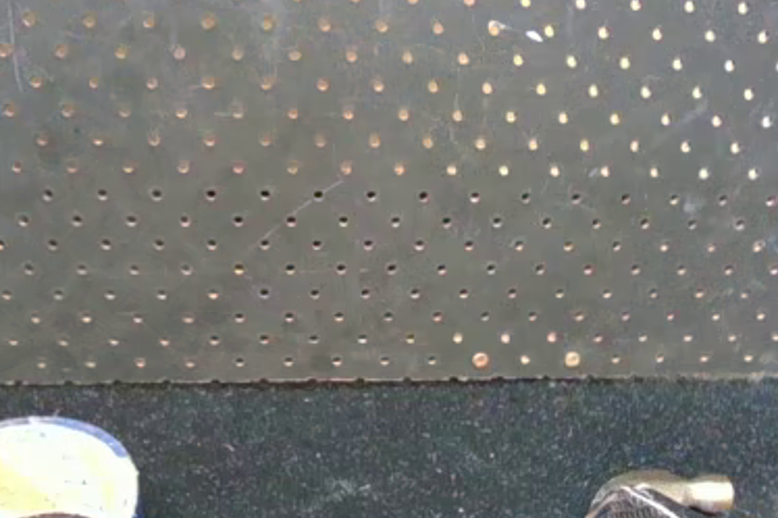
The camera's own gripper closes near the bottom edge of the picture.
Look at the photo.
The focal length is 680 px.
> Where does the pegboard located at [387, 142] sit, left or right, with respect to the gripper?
right
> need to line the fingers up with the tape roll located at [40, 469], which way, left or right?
left
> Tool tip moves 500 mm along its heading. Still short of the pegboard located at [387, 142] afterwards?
no
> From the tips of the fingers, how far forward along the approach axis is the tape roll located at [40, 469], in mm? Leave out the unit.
130
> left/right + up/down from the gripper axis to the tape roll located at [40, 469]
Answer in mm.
left 104, then down 117
